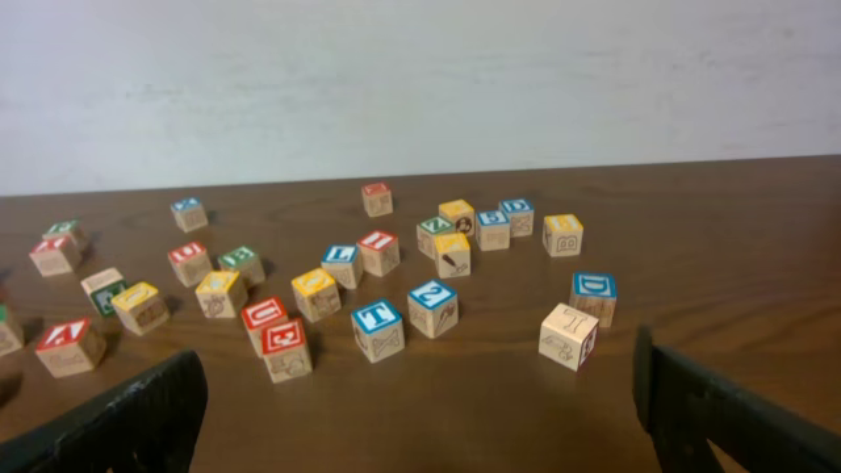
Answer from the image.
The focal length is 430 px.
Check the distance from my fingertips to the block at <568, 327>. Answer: 0.232 metres
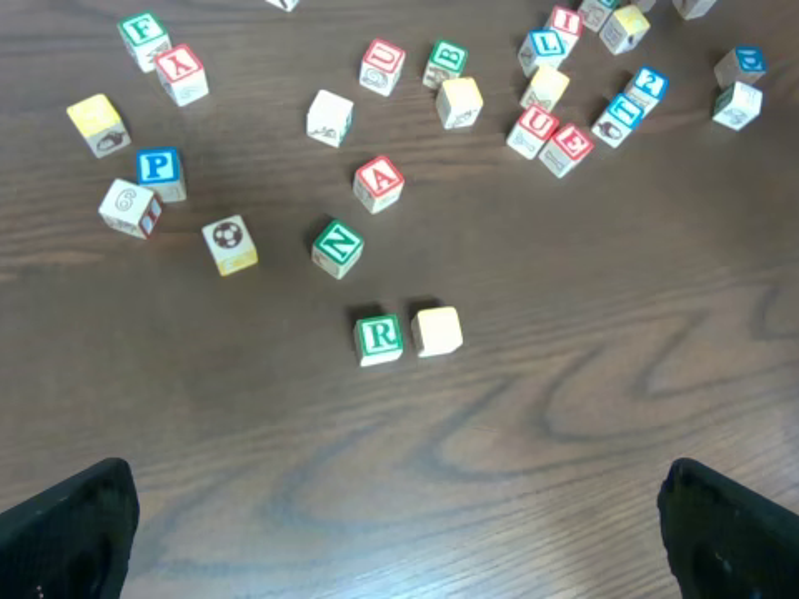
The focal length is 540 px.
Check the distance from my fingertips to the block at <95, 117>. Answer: 0.428 metres
